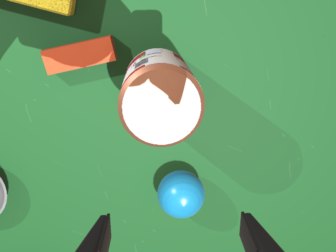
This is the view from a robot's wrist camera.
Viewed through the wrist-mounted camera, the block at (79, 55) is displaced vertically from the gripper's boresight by 50 millimeters up.
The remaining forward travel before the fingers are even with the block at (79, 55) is 223 millimeters.
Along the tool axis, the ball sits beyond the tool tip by 195 millimeters.
